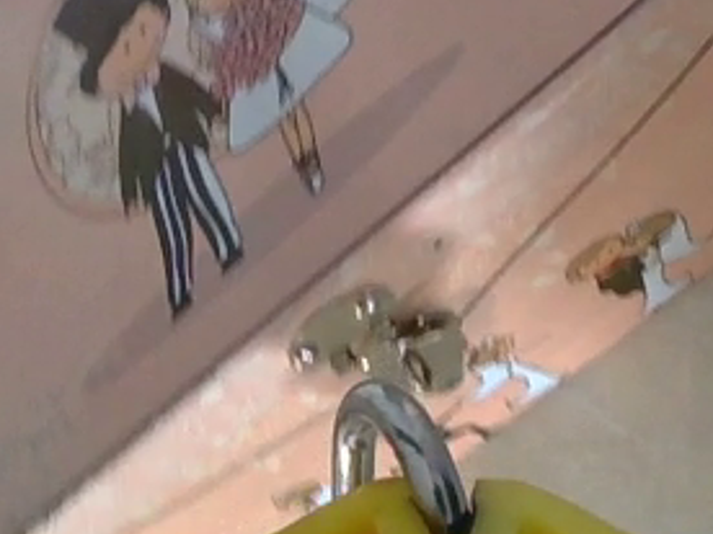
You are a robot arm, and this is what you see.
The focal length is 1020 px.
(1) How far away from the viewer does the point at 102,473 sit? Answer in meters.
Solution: 0.203 meters.
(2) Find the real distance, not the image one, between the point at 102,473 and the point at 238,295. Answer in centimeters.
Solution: 4.5 centimeters.
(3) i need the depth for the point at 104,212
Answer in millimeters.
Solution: 230 millimeters.
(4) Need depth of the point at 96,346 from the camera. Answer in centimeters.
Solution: 21.7 centimeters.
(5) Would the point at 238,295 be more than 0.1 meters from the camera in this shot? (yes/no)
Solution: Yes.
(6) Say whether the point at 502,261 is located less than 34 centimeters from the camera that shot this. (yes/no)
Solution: Yes.
